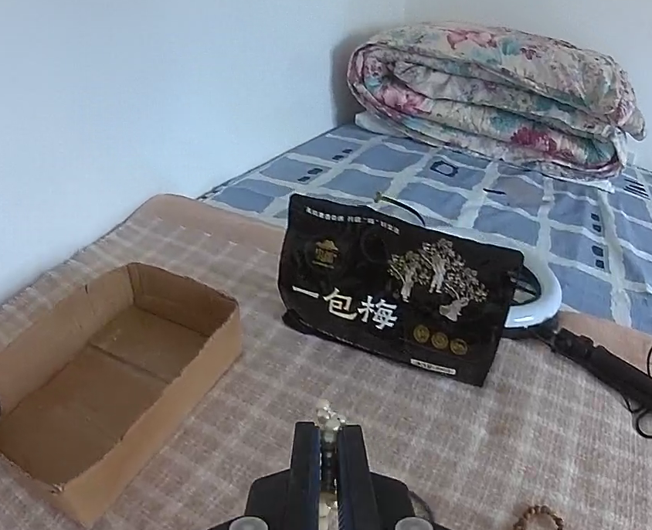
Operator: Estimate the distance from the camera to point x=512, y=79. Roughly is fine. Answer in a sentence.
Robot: It's roughly 98cm from the lens.
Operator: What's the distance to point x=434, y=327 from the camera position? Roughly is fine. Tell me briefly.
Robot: About 45cm from the camera.
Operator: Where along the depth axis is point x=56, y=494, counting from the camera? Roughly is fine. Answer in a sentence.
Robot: Point x=56, y=494 sits about 26cm away.
